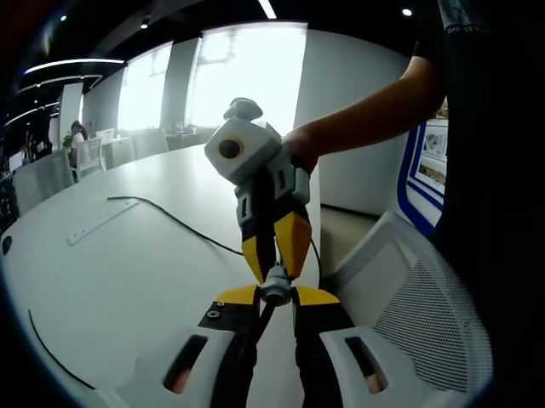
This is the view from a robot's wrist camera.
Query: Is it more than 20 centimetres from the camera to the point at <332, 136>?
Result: yes
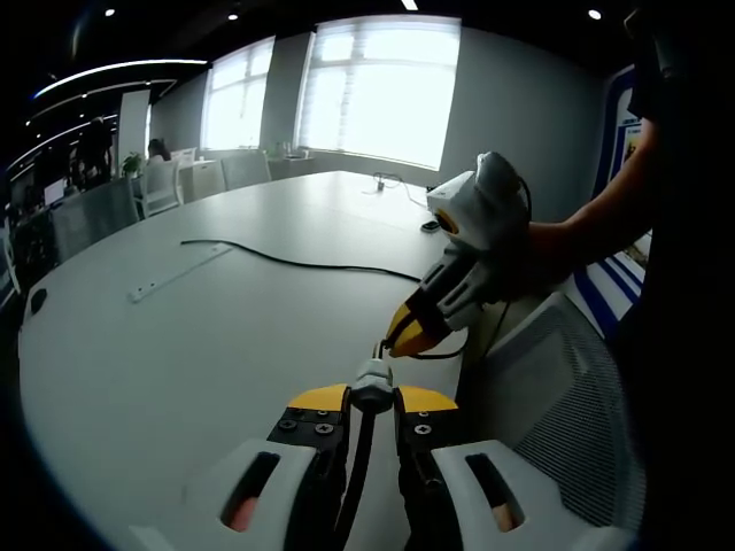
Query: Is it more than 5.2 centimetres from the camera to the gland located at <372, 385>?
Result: yes
